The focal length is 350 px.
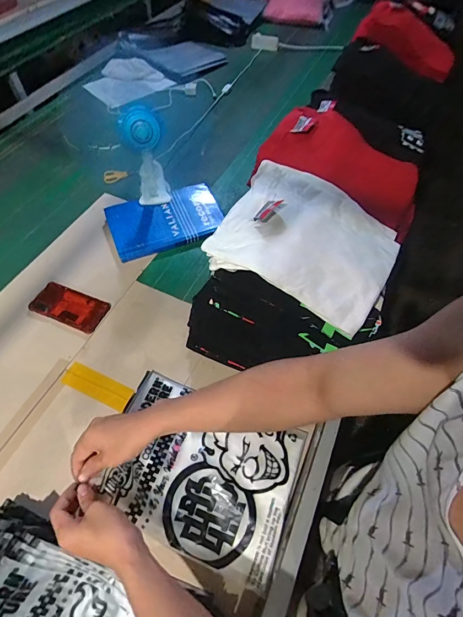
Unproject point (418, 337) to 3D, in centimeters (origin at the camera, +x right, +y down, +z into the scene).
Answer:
(18.0, 2.8, 33.5)

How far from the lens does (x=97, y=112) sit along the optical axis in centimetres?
128.8

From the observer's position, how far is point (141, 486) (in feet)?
1.738

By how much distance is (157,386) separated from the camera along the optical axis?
2.153ft

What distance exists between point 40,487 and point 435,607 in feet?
1.902

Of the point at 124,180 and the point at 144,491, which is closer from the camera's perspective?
the point at 144,491

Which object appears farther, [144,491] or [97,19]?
[97,19]

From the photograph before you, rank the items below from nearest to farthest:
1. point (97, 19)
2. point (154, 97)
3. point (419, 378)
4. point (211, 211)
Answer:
point (419, 378) < point (211, 211) < point (154, 97) < point (97, 19)

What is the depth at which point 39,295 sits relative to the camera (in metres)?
0.774

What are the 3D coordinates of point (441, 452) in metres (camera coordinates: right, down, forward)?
(0.193, 0.132, 0.321)

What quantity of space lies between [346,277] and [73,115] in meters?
1.277

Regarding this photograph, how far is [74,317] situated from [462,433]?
701 mm

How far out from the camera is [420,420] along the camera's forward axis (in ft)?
1.134

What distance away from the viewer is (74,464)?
481 millimetres

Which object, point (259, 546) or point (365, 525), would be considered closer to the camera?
point (365, 525)

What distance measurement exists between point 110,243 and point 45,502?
55.1 centimetres

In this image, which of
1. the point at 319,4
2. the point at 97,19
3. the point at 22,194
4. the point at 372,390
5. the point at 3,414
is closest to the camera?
the point at 372,390

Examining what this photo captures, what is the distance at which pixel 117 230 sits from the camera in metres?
0.868

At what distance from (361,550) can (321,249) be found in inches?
16.22

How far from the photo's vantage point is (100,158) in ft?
3.379

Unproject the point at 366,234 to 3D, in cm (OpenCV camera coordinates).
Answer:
(22.4, -12.2, 58.0)

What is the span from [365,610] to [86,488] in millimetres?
377

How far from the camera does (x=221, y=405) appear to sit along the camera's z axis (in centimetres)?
46.7
